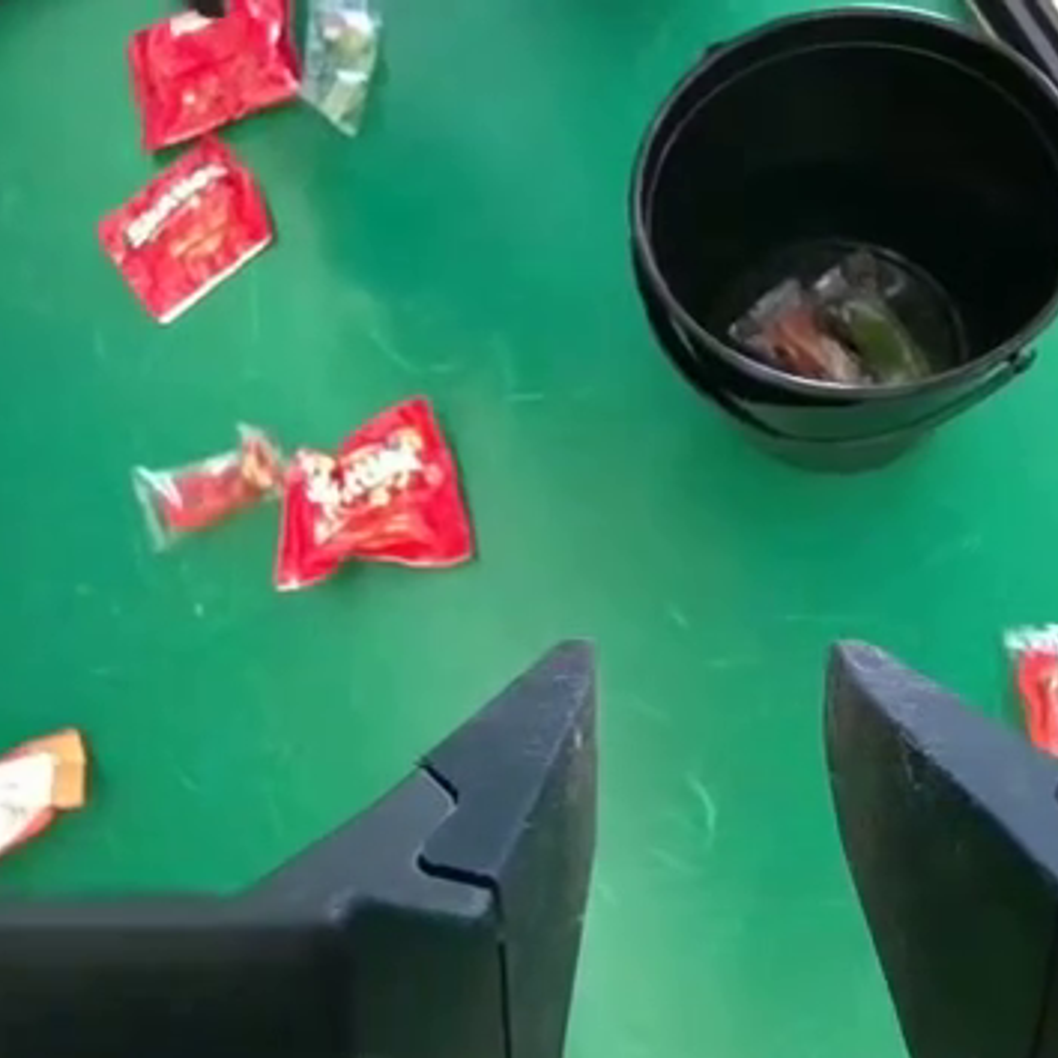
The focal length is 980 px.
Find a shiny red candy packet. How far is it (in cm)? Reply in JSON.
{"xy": [372, 497], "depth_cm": 40.8}
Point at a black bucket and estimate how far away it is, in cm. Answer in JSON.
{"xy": [859, 132], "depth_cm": 37.2}
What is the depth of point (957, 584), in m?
0.384
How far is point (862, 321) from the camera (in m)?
0.394
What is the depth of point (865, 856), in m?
0.094
